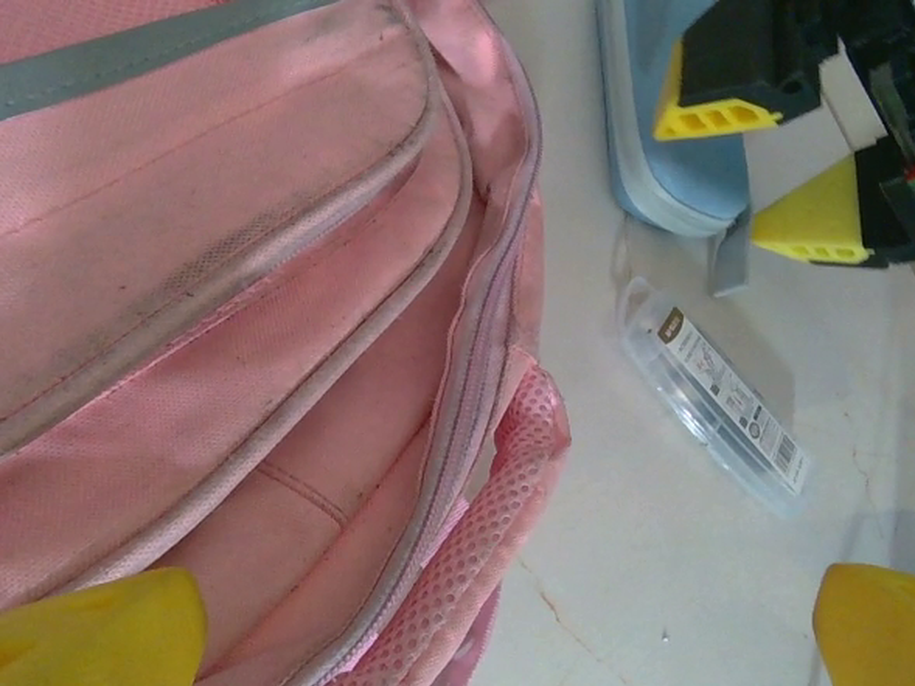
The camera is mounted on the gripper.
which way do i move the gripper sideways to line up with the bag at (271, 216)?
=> left
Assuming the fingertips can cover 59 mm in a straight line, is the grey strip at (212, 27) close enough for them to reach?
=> no
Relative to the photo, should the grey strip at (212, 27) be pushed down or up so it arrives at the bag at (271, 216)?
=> down
